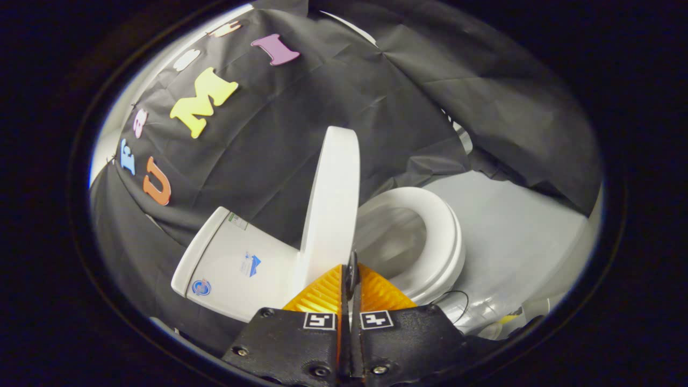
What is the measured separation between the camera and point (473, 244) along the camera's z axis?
1.573 ft

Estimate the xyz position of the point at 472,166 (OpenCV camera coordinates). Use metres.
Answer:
(0.632, -0.173, 0.706)

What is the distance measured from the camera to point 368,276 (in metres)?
0.117

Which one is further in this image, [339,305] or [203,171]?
[203,171]

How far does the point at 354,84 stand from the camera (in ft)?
2.207

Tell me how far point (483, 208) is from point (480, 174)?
24.6 cm

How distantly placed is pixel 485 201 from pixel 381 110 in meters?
0.690

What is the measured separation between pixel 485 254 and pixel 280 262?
673 mm

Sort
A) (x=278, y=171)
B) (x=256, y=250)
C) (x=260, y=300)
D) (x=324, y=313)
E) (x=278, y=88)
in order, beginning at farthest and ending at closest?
(x=278, y=171) > (x=278, y=88) > (x=256, y=250) > (x=260, y=300) > (x=324, y=313)

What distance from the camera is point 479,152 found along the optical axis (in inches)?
25.78

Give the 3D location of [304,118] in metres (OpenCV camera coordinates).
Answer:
(-0.221, -0.442, 0.762)

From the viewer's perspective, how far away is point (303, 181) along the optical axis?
3.115ft

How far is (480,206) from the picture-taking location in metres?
0.565

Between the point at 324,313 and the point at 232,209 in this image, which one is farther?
the point at 232,209

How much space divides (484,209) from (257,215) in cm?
121.4

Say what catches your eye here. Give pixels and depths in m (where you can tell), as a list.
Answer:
- seat (430, 236)
- pale floor (516, 236)
- tank (236, 263): 0.358 m
- toilet lid (332, 204): 0.129 m

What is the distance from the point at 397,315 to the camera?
0.205 ft

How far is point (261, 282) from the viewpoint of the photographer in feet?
1.193
